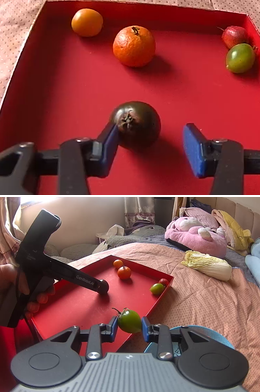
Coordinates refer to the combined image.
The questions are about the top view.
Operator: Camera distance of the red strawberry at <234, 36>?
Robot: 27.4 cm
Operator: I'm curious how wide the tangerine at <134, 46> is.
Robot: 4.1 cm
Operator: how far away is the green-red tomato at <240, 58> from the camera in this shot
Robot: 25.2 cm
